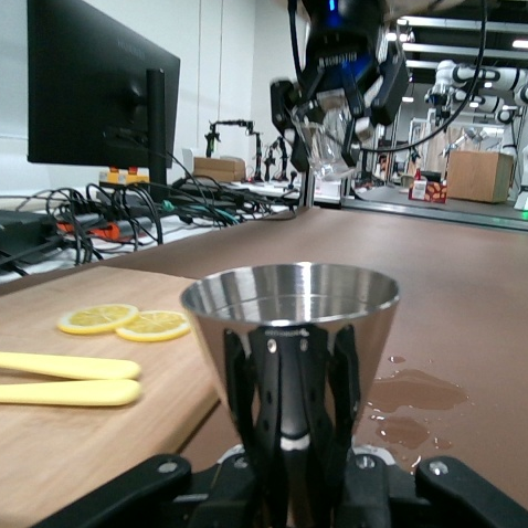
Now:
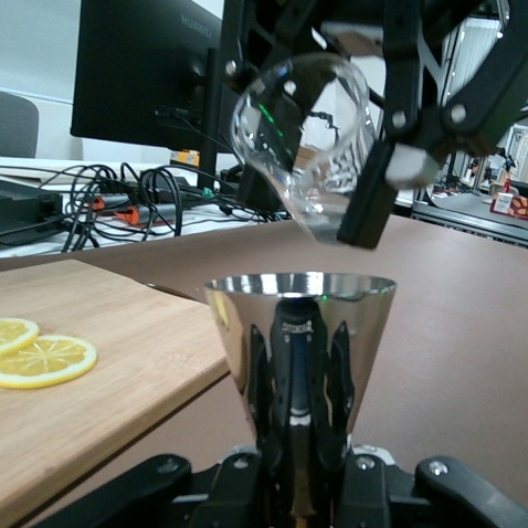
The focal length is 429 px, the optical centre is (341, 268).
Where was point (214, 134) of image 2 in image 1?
[162, 150]
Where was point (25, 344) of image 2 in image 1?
[134, 318]
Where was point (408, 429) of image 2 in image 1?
[420, 340]
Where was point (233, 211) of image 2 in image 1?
[193, 220]
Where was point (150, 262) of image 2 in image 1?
[161, 264]
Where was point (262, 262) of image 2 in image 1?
[244, 256]
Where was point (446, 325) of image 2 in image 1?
[415, 281]
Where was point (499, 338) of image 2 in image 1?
[456, 285]
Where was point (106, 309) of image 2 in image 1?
[165, 295]
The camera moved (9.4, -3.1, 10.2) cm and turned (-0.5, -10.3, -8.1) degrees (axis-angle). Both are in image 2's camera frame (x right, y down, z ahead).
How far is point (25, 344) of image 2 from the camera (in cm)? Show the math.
Match in image 1: (134, 318)
Lens distortion: small
Without the rotation = (134, 318) rotated by (0.5, 10.3, 8.1) degrees = (218, 289)
Shift in x = 218 - 25 = 193 px
Pixels from centre = 218 - 341 = -123 px
Depth = (focal length * move right - pixels from centre * move ahead) / shift = (429 * 9.4 - (-123) * 10.2) / 193 = (4032.6 - (-1254.6)) / 193 = 5287.2 / 193 = 27.4 cm
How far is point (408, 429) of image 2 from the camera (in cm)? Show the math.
Match in image 1: (420, 340)
Lens distortion: small
Without the rotation = (420, 340) rotated by (0.5, 10.3, 8.1) degrees = (491, 356)
Shift in x = 491 - 408 = 83 px
Pixels from centre = 491 - 341 = 150 px
Depth = (focal length * move right - pixels from centre * move ahead) / shift = (429 * 9.4 - 150 * 10.2) / 83 = (4032.6 - 1530) / 83 = 2502.6 / 83 = 30.2 cm
